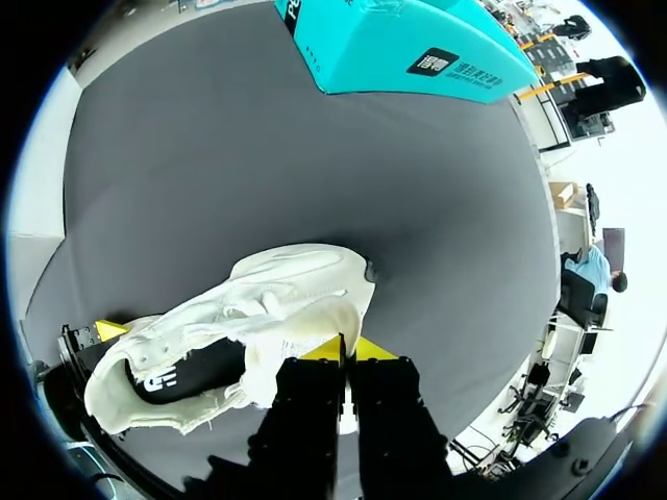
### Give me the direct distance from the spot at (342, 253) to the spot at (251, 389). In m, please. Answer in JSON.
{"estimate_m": 0.136}

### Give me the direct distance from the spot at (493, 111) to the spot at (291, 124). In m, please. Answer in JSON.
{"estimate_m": 0.455}

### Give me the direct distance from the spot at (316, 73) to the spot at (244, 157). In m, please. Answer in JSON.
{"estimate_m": 0.135}

